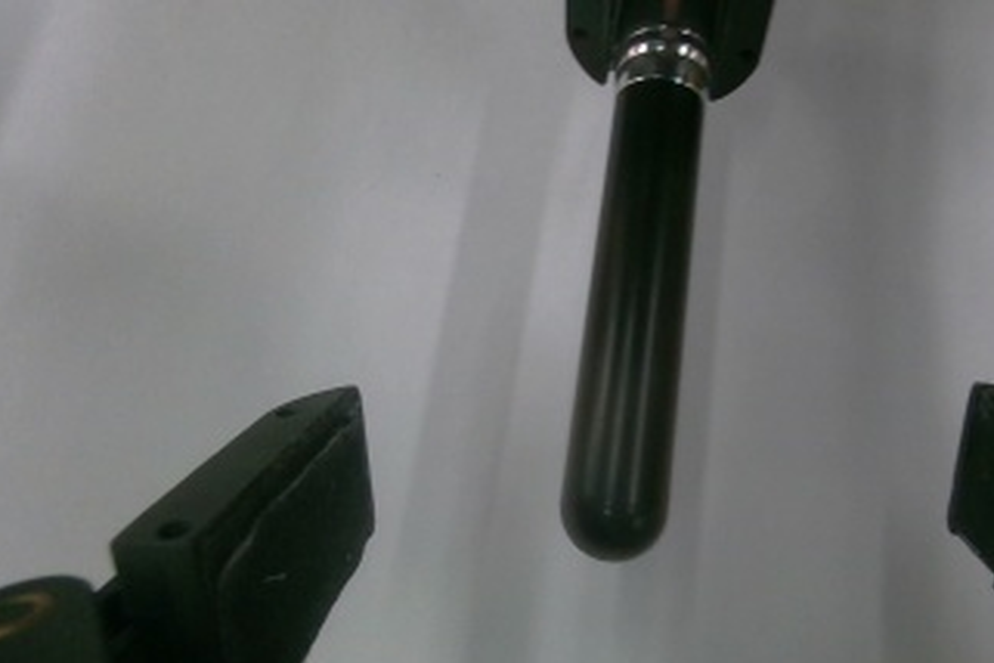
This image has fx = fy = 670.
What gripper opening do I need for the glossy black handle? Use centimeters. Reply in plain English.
The glossy black handle: about 1.5 centimetres.

